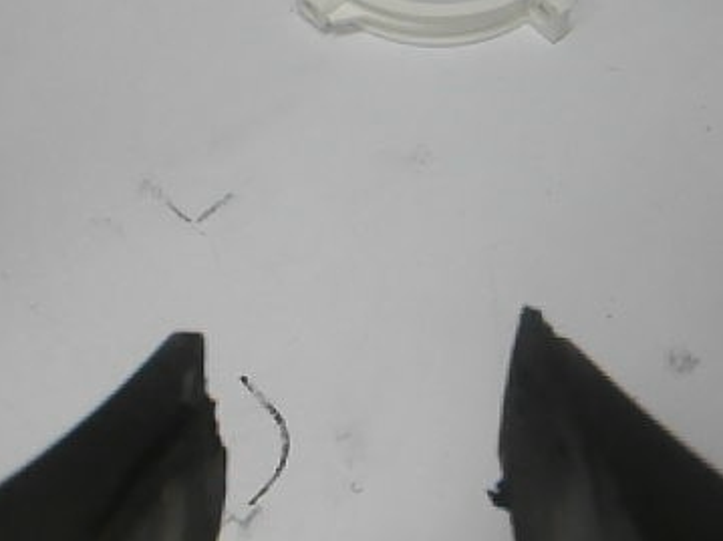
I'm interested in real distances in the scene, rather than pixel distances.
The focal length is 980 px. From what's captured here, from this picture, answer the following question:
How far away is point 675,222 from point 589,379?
273mm

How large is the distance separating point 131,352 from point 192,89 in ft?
0.355

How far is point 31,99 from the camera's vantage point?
1.262 ft

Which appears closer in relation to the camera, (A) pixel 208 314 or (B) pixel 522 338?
(B) pixel 522 338

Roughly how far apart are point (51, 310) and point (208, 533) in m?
0.253

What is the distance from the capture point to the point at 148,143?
37.7cm

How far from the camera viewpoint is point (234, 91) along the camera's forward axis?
0.385 metres

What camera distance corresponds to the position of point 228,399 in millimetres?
338

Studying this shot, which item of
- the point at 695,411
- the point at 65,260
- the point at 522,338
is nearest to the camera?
the point at 522,338

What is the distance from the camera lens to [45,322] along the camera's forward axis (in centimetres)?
34.9

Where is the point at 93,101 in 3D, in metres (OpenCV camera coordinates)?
(-0.105, -0.066, 0.384)

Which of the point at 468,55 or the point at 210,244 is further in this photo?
the point at 468,55

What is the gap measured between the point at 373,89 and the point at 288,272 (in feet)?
0.276

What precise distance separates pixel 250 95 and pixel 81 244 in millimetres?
86

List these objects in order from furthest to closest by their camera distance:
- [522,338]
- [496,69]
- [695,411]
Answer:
[496,69] → [695,411] → [522,338]

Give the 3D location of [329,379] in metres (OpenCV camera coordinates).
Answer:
(-0.011, 0.037, 0.340)

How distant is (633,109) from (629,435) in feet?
1.007

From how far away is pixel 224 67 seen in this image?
39.0 centimetres

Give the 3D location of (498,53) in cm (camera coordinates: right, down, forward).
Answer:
(5.5, -8.8, 39.2)

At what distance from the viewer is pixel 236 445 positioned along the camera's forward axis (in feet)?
1.089

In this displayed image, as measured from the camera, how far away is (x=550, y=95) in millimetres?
383

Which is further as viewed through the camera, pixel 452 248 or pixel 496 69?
pixel 496 69

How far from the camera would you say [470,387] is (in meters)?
0.339
